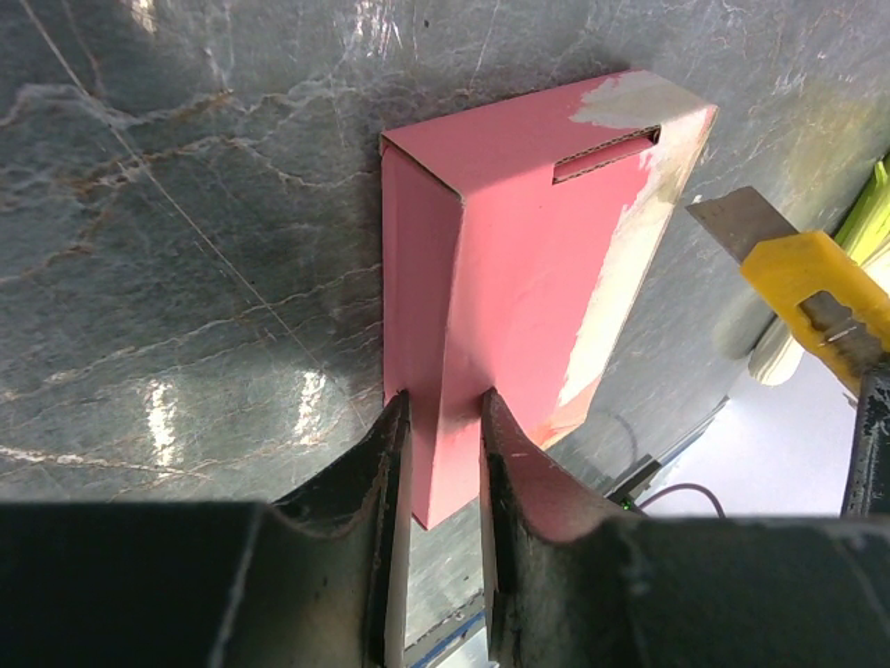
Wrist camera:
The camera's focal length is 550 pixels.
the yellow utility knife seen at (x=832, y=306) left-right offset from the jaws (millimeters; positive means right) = 95
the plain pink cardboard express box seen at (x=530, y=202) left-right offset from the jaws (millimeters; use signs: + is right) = 17
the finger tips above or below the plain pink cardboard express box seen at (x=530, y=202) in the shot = below
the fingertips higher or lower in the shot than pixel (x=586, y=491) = higher
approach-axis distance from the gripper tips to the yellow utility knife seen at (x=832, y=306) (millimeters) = 9
